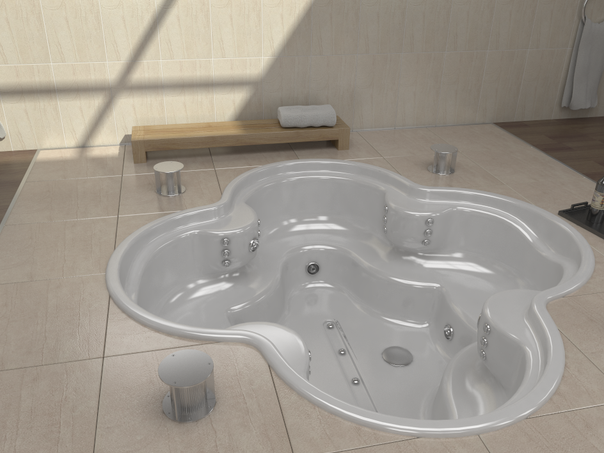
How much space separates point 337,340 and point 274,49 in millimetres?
1777

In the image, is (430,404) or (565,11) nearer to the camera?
(430,404)

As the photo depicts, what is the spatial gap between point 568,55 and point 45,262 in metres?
3.57

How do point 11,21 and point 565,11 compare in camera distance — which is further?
point 565,11

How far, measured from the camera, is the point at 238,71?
3452mm

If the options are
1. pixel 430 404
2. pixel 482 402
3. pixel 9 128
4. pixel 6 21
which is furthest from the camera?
pixel 9 128

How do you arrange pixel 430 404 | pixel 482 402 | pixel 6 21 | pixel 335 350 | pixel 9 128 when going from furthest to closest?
pixel 9 128
pixel 6 21
pixel 335 350
pixel 430 404
pixel 482 402

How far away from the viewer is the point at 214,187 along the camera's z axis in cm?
294

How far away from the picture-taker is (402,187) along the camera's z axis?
3038mm

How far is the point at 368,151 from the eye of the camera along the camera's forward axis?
3470mm

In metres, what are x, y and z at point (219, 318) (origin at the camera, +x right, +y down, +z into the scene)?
(-0.38, 0.42, 2.60)

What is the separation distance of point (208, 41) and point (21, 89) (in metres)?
1.10

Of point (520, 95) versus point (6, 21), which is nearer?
point (6, 21)

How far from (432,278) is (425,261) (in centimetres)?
11

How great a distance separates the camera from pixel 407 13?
3534mm

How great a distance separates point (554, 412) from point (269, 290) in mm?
1514

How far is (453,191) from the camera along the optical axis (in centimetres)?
293

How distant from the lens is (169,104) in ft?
11.3

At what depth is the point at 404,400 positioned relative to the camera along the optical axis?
2.51m

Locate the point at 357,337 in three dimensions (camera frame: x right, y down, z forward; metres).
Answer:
(0.28, 0.56, 2.89)

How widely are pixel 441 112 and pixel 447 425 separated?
2.77 metres

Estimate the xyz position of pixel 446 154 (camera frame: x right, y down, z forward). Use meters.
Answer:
(0.79, -0.40, 3.13)

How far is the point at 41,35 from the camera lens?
3105mm
